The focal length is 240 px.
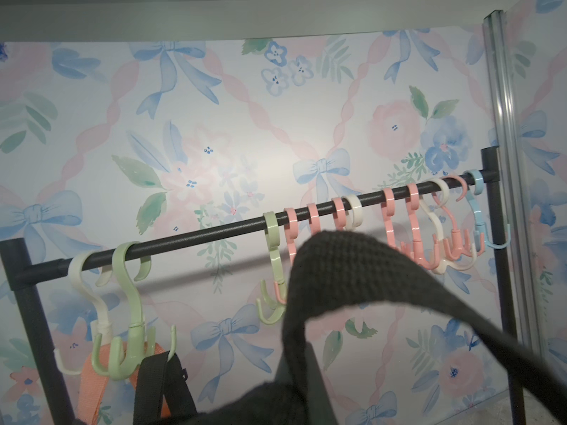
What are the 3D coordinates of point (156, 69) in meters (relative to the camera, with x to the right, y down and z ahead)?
(-0.248, -0.265, 0.492)

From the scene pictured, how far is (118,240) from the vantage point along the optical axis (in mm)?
475

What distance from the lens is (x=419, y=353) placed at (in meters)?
0.585

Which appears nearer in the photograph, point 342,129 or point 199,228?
point 199,228

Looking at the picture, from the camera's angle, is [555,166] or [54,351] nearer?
[54,351]

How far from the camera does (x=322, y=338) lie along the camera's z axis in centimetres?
54.4

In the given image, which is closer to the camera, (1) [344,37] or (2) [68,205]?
(2) [68,205]

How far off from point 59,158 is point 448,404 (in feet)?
3.349

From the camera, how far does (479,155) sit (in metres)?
0.615

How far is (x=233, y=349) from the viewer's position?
1.671 feet

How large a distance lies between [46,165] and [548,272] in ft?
3.763

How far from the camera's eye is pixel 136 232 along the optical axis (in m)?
0.481

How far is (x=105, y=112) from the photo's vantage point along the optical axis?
0.471 meters

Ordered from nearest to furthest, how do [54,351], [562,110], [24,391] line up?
[54,351]
[24,391]
[562,110]

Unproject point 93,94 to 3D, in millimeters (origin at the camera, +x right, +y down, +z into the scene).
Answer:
(-350, -205, 467)

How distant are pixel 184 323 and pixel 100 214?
9.91 inches

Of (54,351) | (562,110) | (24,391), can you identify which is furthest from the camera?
(562,110)

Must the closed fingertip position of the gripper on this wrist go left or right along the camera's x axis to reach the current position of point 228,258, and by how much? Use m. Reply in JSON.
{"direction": "left", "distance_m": 0.123}

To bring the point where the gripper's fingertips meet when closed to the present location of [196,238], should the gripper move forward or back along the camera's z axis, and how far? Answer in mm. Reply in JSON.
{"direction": "forward", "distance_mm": 193}

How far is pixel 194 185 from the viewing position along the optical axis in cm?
50.3

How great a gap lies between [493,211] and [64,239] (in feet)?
2.378

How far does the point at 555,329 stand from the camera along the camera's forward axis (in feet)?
1.915

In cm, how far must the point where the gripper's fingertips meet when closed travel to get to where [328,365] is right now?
54.2

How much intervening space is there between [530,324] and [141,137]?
1072mm

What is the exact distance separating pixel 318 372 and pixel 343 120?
0.565 metres

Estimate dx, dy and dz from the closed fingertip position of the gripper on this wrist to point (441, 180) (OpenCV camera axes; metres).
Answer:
(0.212, -0.093, 0.222)

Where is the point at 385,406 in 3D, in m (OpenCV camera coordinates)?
(0.254, 0.452, 0.566)
